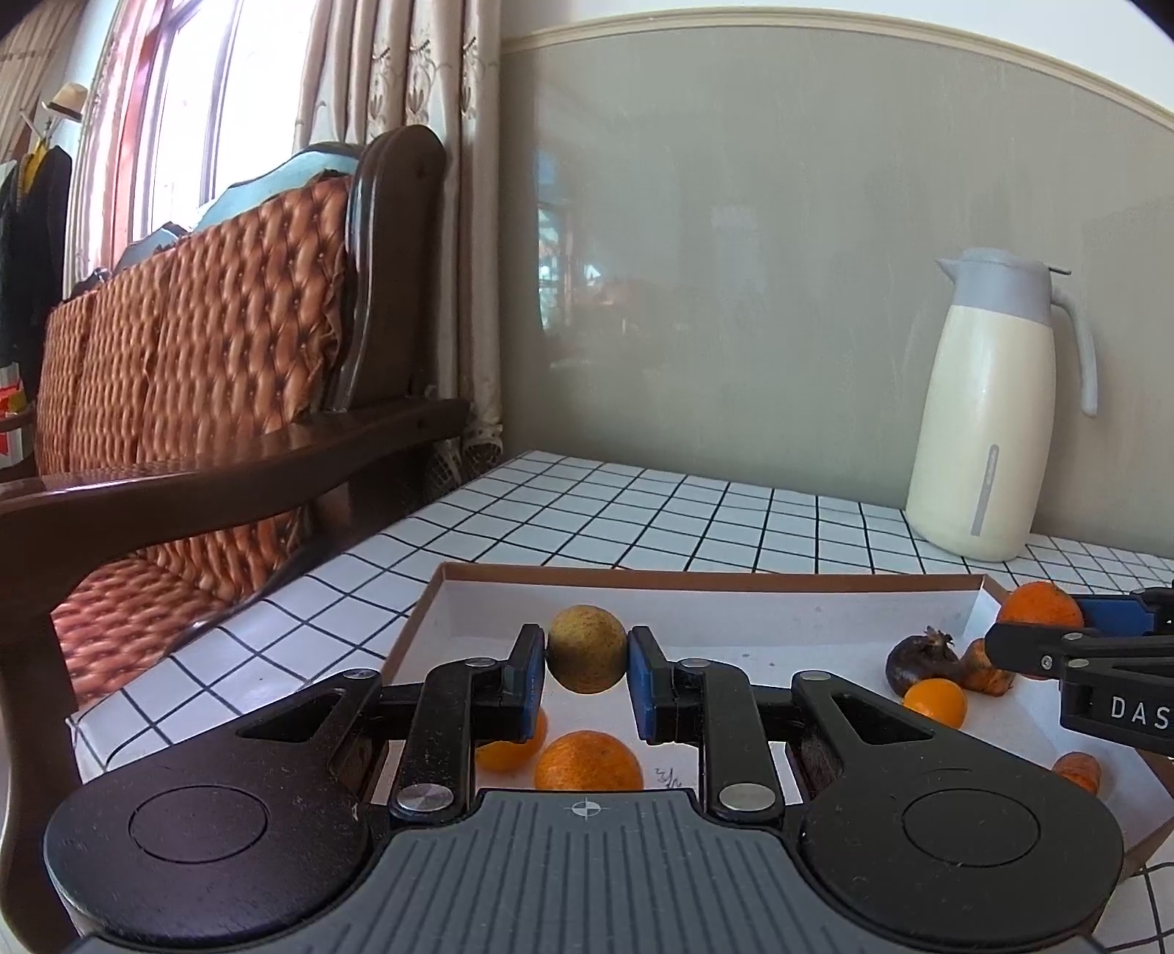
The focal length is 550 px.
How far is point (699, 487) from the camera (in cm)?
56.6
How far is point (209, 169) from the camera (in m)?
0.952
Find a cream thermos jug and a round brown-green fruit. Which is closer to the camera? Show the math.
Cream thermos jug: at (984, 442), depth ≈ 37.8 cm
Round brown-green fruit: at (585, 641), depth ≈ 13.5 cm
Compare the depths: 13.5 < 37.8
Closer to the camera: round brown-green fruit
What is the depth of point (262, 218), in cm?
56.0
